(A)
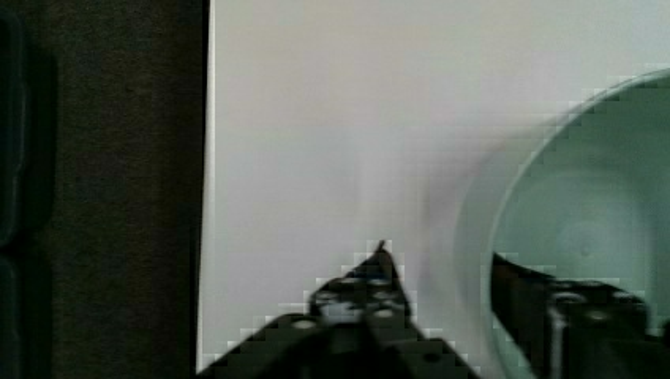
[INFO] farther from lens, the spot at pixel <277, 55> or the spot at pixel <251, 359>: the spot at pixel <277, 55>
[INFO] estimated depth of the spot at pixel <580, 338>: 0.108 m
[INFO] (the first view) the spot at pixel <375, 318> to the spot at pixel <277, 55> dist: 0.113 m
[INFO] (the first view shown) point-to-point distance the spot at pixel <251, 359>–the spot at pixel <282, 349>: 0.006 m
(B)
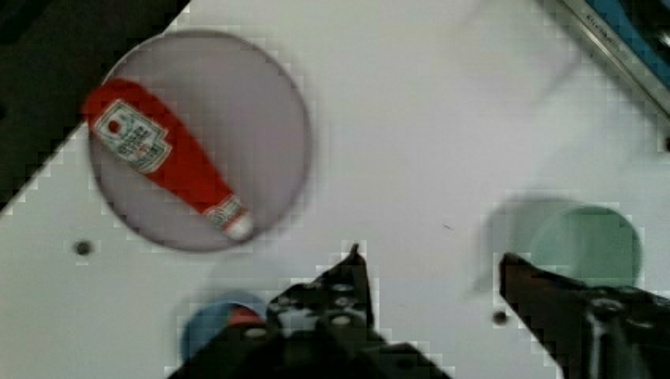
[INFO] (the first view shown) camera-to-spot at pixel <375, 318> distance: 0.110 m
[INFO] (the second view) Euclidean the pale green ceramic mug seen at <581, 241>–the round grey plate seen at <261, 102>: 0.391 m
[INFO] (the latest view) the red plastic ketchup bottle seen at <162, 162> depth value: 0.494 m
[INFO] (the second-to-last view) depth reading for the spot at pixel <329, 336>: 0.109 m
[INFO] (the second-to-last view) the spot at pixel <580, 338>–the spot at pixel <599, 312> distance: 0.010 m
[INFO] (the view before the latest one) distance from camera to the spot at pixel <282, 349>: 0.096 m
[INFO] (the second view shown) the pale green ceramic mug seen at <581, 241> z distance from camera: 0.551 m
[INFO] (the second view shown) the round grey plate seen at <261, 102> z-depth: 0.539 m
